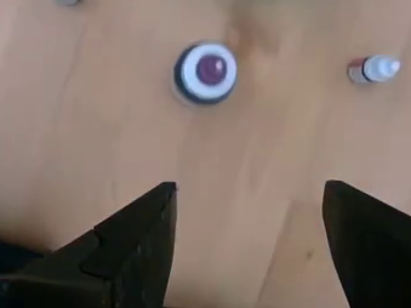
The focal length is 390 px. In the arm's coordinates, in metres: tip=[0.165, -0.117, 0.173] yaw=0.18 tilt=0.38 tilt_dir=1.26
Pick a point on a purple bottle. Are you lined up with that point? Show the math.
Purple bottle: pixel (207, 73)
Going straight down, the gripper lands at: (171, 153)
Offset right in the image ≈ 0.020 m
Offset up in the image ≈ 0.054 m
Image right, in the arm's axes = (cos(yaw), sin(yaw)) = (cos(0.18), sin(0.18)) = (0.984, 0.179)
Image up, in the arm's axes = (-sin(yaw), cos(yaw)) = (-0.179, 0.984)
Move = offset right × image right + offset up × image up = 0.020 × (0.984, 0.179) + 0.054 × (-0.179, 0.984) = (0.010, 0.057) m
Target = tip + move = (0.165, -0.117) + (0.010, 0.057) = (0.175, -0.060) m
Distance to move = √(0.010² + 0.057²) = 0.058 m
Lined up (within 0.02 m)? 0.058 ≥ 0.02, so no
